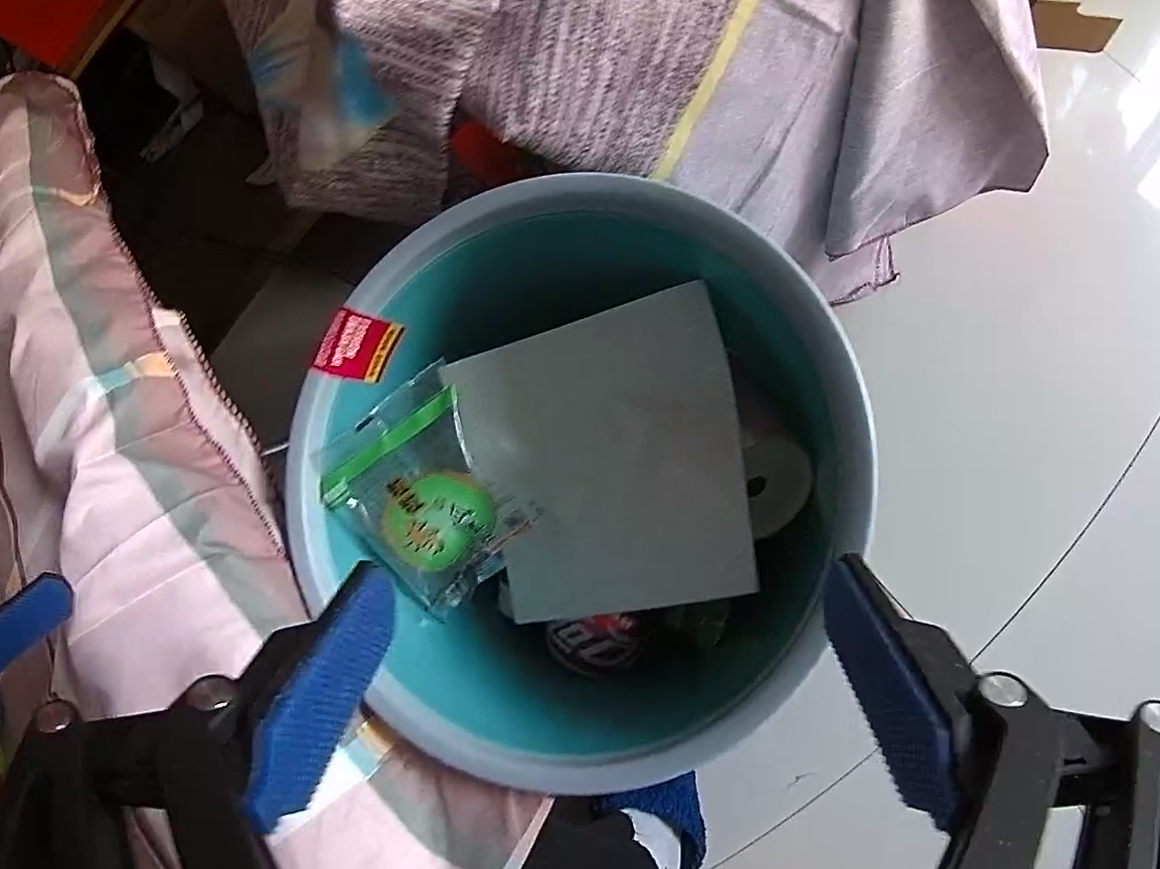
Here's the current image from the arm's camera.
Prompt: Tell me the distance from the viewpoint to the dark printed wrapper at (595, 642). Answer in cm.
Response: Approximately 29.3 cm.

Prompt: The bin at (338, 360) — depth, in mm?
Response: Roughly 255 mm from the viewpoint.

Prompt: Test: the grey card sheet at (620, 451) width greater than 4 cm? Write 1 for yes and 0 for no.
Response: 1

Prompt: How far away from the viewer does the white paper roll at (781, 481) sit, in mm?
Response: The camera is 263 mm from the white paper roll at (781, 481).

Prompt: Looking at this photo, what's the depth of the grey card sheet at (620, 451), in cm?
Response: 25.8 cm from the camera.

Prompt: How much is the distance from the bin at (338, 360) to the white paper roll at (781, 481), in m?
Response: Roughly 0.202 m.

